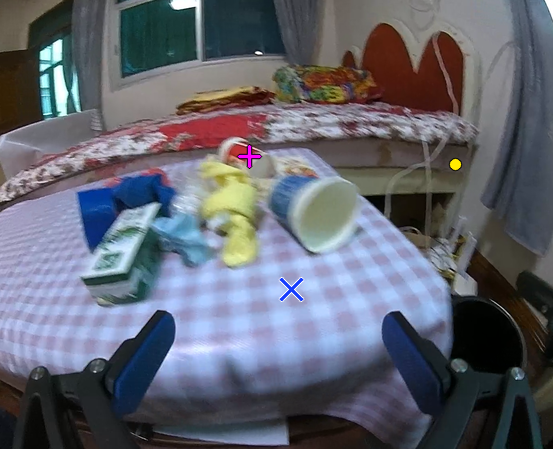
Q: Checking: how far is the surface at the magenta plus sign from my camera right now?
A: The depth is 0.381 metres.
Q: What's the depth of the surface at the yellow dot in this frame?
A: Roughly 0.757 metres from the viewpoint.
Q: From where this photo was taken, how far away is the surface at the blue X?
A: I'd estimate 0.194 metres.
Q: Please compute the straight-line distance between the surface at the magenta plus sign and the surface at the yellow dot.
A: Just about 0.840 metres.
